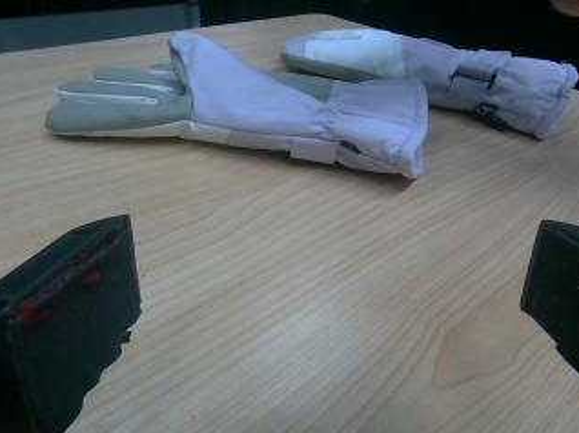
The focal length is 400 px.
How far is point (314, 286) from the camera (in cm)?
17.0
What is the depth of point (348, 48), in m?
0.341
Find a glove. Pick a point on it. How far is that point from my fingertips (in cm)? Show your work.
Where the fingertips would meet: pixel (327, 244), depth ~ 11.4 cm
Glove: pixel (507, 86), depth ~ 29.5 cm
Forward = object depth - fingertip depth = 29.5 - 11.4 = 18.1 cm
Right of the fingertips ~ 15.1 cm
Down from the fingertips ~ -10.7 cm
Straight-line distance = sqrt(forward**2 + right**2 + down**2) = sqrt(18.1**2 + 15.1**2 + (-10.7)**2) = 25.9 cm
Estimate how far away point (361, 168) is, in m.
0.234
